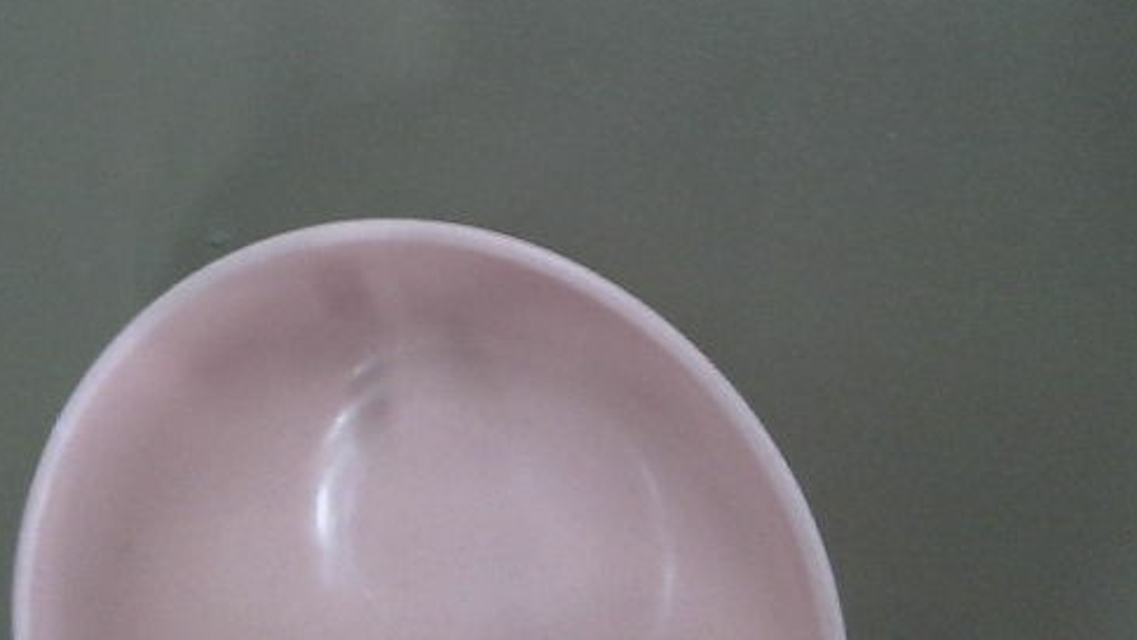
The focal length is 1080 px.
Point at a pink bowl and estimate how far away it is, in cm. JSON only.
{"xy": [395, 477], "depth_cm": 22.3}
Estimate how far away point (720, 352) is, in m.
0.21
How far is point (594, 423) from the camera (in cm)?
21.3
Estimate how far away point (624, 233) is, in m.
0.22
